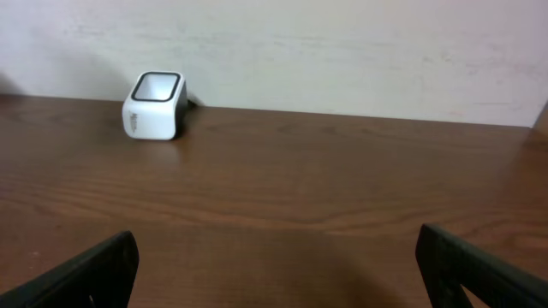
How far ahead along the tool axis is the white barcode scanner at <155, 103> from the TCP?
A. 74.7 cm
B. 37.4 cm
B
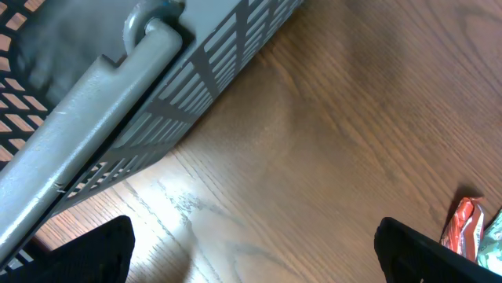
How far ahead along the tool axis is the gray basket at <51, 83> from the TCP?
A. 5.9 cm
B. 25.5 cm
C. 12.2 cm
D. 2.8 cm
B
